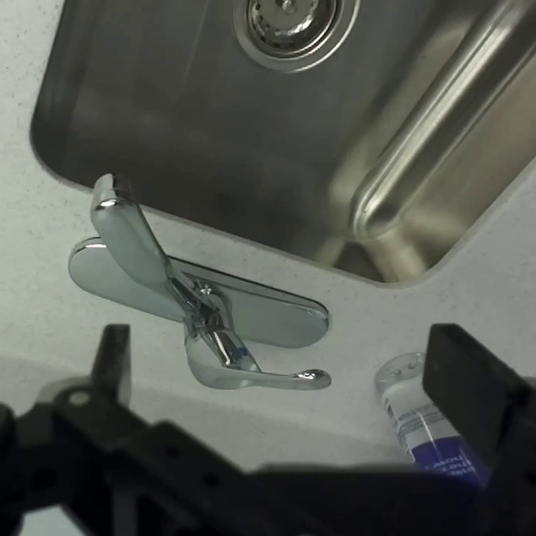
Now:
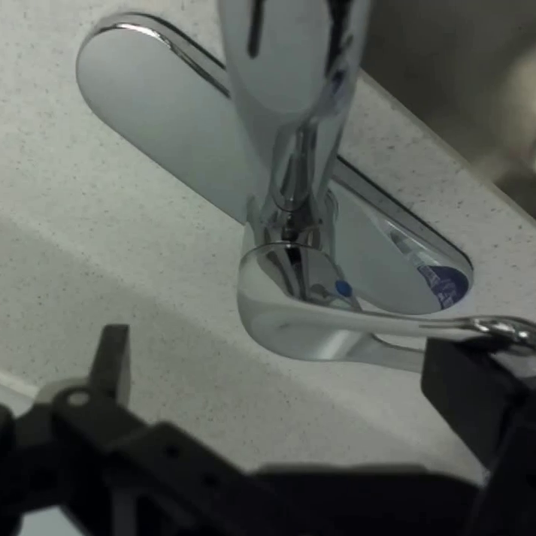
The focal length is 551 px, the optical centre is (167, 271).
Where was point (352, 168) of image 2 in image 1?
[232, 276]
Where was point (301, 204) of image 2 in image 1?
[200, 304]
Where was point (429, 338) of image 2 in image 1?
on the gripper
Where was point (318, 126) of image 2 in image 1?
[174, 279]
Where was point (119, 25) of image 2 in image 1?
[86, 246]
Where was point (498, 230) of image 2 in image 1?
[324, 282]
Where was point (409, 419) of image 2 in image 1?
[353, 420]
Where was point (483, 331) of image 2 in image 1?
moved
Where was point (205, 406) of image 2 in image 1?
hidden
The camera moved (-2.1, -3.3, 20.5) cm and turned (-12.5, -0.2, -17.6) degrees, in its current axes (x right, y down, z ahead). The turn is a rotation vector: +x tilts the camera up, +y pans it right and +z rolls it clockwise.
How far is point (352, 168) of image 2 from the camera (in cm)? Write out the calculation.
In image 1: (232, 276)
Lens distortion: small
Without the rotation = (232, 276) rotated by (12.5, 0.2, 17.6) degrees = (249, 176)
Disparity in x = 249 - 352 = -103 px
Pixels from centre = 249 - 167 = 82 px
Depth = (focal length × move right - pixels from centre × move ahead) / disparity = (551 × (-2.1) - 82 × 20.5) / (-103) = (-1157.1 - 1681) / (-103) = -2838.1 / (-103) = 27.6 cm
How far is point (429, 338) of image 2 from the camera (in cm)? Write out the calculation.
In image 1: it moves with the camera, so can't triangulate
Depth ≈ 15.6 cm
